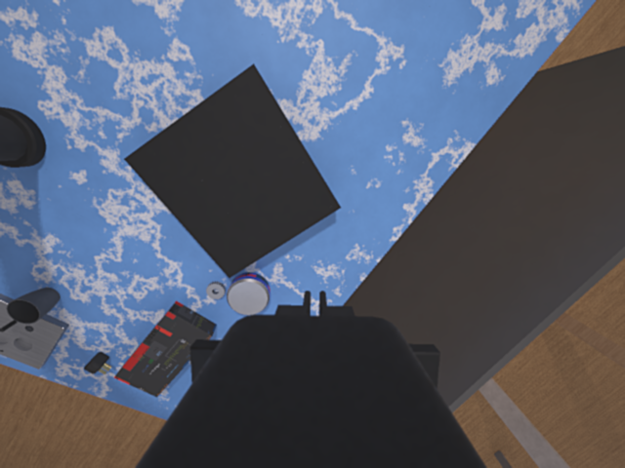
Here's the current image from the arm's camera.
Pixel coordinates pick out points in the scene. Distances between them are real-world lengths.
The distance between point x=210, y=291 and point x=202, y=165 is 10.2 inches.
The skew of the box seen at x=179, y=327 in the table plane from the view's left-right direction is 49°.
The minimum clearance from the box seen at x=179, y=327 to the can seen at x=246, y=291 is 2.9 inches.
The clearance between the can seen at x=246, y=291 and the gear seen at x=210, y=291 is 0.3 inches.
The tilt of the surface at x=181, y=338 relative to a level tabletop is 0°.
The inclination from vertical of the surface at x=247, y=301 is 90°.
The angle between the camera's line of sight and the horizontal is 70°.
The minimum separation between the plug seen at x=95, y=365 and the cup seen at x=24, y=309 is 5.0 inches.
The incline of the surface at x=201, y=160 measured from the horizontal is 0°.
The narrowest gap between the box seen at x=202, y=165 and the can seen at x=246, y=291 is 0.8 inches.
